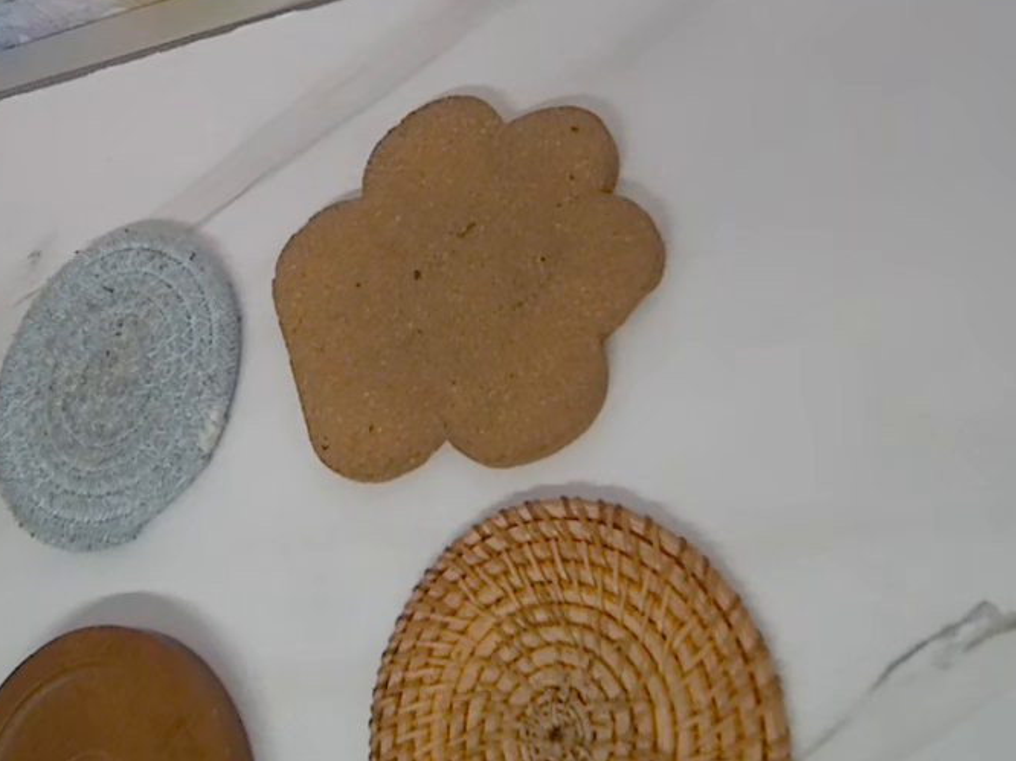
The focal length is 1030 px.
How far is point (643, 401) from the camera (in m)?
0.282
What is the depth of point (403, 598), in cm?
29.1
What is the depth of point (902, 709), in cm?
23.2
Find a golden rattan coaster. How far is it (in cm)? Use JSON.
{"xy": [580, 712], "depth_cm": 25.5}
